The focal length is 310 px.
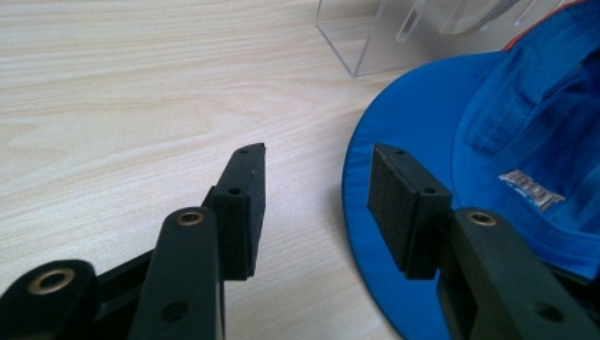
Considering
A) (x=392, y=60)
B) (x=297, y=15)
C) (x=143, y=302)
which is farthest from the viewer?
(x=297, y=15)

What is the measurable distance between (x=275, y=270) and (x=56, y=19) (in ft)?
0.72

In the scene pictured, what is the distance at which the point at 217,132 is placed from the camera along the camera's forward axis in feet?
0.58

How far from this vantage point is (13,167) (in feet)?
0.48

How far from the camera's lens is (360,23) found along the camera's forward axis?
10.09 inches

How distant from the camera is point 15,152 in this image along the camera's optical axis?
151mm

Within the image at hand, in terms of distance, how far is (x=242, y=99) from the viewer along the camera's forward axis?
7.65 inches

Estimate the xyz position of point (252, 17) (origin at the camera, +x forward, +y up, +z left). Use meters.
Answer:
(0.240, 0.118, 0.037)

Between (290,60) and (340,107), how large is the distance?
52mm

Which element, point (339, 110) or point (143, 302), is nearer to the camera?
point (143, 302)

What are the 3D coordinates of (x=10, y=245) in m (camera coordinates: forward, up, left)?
(0.130, -0.032, 0.122)

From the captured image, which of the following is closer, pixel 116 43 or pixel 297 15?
pixel 116 43

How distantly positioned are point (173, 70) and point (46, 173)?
0.302 feet

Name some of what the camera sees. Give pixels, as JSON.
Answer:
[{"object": "clear stand", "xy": [363, 45]}]

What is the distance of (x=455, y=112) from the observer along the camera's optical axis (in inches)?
6.77

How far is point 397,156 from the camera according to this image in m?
0.10

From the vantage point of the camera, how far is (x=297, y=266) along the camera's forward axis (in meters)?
0.14

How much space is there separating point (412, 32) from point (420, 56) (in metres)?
0.03
